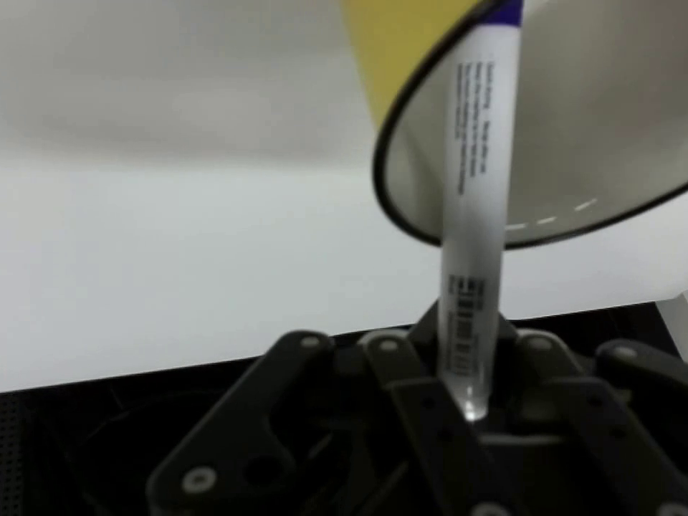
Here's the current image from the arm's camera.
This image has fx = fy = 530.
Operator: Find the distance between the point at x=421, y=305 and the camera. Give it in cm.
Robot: 41.8cm
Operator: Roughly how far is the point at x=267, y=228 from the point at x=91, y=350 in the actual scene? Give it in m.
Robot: 0.181m
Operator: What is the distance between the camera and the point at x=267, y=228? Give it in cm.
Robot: 27.1cm
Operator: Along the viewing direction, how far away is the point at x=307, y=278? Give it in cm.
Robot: 33.2cm
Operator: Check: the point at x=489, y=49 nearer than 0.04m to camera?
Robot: No
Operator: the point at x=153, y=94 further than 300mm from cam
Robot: No
